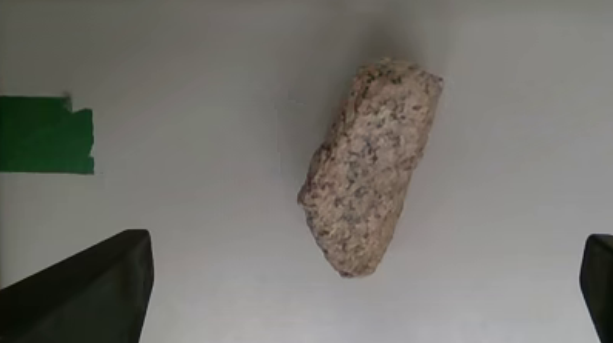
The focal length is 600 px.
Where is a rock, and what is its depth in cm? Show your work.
Pixel: (353, 196)
Endpoints: (330, 260), (402, 62)
Size in the image = sqrt((402 - 330)^2 + (260 - 62)^2) = 211 px
Real size: about 6.0 cm
Depth = focal length * real size / size in the image = 600 * 6.0 / 211 = 17.1 cm
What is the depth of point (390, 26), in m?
0.183
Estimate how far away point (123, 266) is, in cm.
9.2
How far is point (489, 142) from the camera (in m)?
0.187
